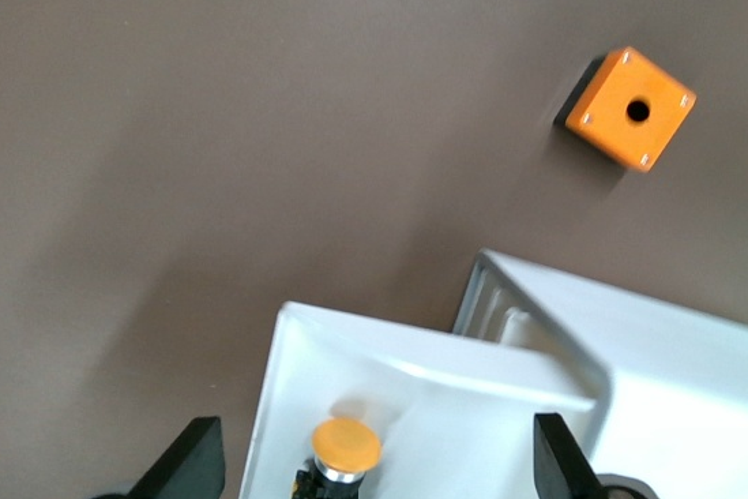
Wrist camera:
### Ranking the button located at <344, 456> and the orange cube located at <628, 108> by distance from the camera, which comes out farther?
the orange cube

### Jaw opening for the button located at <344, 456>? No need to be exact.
0.04 m

